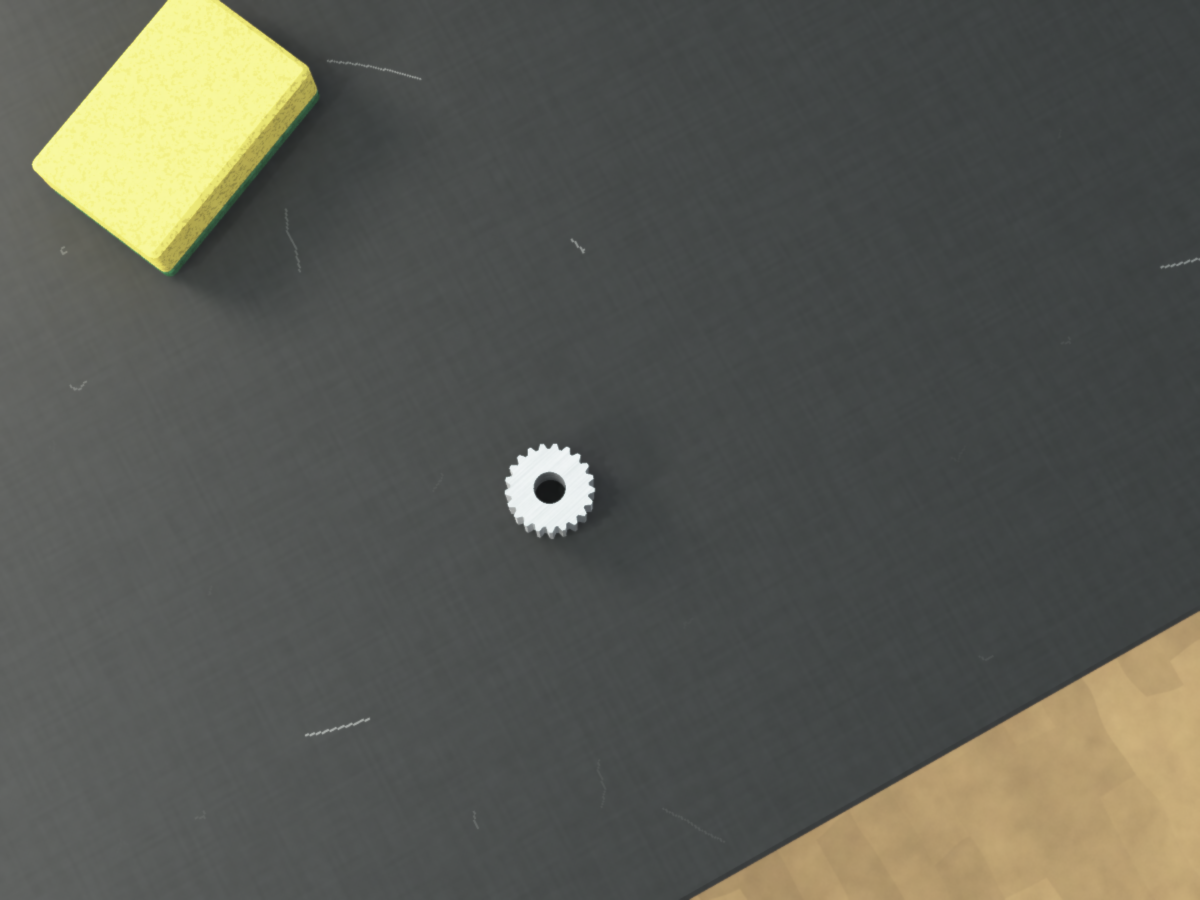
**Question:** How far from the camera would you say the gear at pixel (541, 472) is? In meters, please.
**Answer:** Around 0.648 m.

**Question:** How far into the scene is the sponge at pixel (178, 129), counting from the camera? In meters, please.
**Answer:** It's 0.658 m away.

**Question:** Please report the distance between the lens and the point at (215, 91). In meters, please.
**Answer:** Close to 0.661 m.

